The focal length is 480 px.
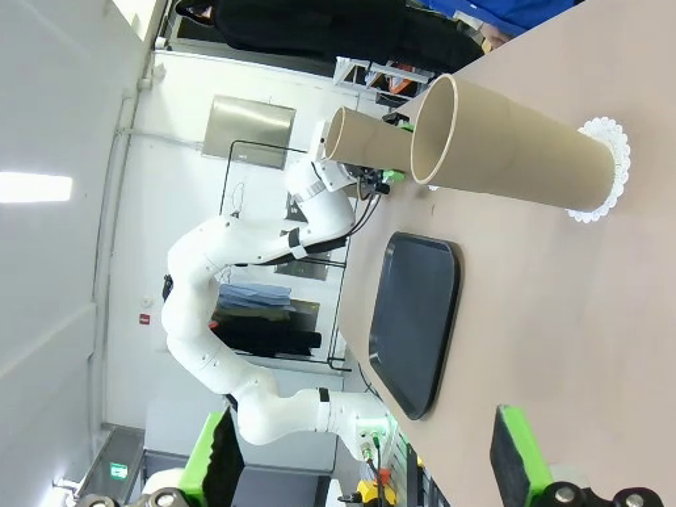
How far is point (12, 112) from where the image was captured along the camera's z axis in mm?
2271

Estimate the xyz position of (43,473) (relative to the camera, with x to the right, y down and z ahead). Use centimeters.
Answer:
(-242.8, 173.2, 307.1)

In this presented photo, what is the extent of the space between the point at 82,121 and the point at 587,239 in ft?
13.022

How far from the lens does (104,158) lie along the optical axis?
163.60 inches

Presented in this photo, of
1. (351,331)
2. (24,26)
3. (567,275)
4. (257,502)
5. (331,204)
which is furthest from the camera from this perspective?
(257,502)

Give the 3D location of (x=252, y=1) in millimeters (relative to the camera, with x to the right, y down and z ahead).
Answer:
(-450, -1304, 2215)

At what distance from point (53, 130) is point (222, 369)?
277.8 cm

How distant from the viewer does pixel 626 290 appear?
0.319 metres

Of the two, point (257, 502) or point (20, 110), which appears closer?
point (20, 110)

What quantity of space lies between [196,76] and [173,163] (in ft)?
3.273

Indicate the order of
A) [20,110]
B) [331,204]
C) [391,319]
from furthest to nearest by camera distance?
[20,110] > [331,204] > [391,319]

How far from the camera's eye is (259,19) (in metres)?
2.283

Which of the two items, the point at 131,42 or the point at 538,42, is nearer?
the point at 538,42

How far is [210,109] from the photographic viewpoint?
485.4cm

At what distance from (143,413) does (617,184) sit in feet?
17.506

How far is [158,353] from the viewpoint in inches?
186.79

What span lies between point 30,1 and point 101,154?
82.04 inches

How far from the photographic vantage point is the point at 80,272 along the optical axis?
3.941 meters

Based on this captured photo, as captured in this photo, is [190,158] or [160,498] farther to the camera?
[190,158]

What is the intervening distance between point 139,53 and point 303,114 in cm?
194.0

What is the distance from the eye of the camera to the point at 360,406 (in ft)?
3.832

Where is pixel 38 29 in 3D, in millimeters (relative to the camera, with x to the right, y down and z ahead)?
(-1848, -1403, 2308)

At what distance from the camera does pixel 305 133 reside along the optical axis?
16.293 feet
